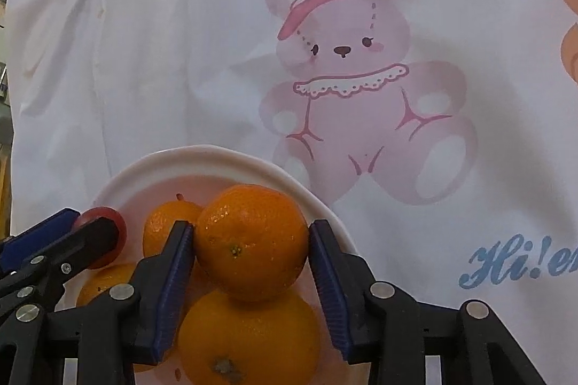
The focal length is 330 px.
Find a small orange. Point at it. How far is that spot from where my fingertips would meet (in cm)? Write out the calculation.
Where the fingertips would meet: at (253, 237), depth ≈ 12.9 cm
Small orange: at (252, 242), depth ≈ 10.2 cm
Forward = object depth − fingertip depth = 10.2 − 12.9 = -2.7 cm
Right of the fingertips ≈ 0.0 cm
Down from the fingertips ≈ -0.6 cm
Straight-line distance = √(forward² + right² + down²) = √((-2.7)² + 0.0² + (-0.6)²) = 2.8 cm
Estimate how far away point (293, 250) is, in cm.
10.5
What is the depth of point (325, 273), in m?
0.088
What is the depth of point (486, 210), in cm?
10.9
